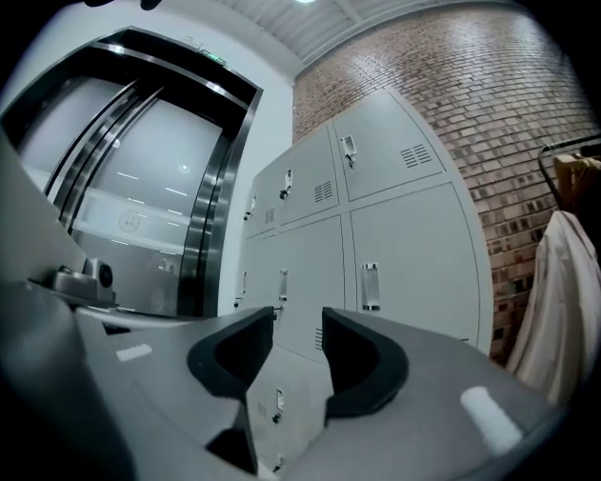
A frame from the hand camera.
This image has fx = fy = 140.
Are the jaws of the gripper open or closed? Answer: They are open.
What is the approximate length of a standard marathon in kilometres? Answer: About 42.2 kilometres
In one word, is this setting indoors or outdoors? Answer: Indoors
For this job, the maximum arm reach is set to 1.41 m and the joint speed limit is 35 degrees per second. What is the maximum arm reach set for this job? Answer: 1.41 m
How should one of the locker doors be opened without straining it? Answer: Grasp it by its handle and swing it gently outward, provided that it is unlocked.
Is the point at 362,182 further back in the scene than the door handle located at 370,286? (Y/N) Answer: Y
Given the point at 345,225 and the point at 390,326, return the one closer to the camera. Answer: the point at 390,326
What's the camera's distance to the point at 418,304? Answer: 0.224 m
